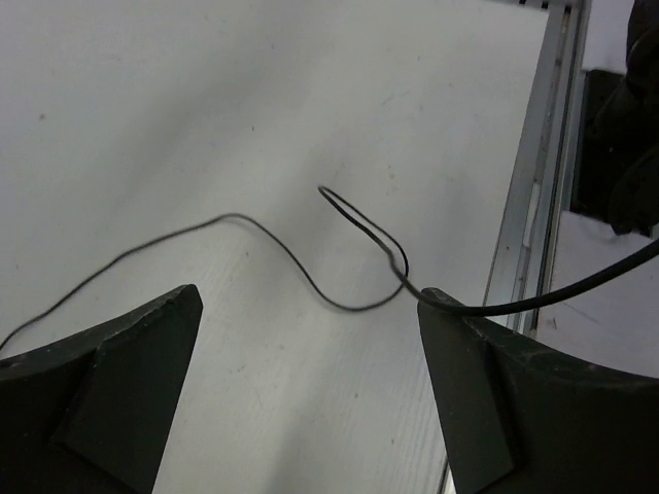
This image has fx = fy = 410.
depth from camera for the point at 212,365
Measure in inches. Approximately 11.8 in.
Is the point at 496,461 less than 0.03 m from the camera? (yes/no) No.
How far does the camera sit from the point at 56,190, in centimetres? About 38.2 cm from the camera.
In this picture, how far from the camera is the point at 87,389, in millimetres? Around 82 mm.
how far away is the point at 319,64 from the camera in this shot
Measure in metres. Depth: 0.468 m.
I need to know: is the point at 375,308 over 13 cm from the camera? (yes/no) Yes.
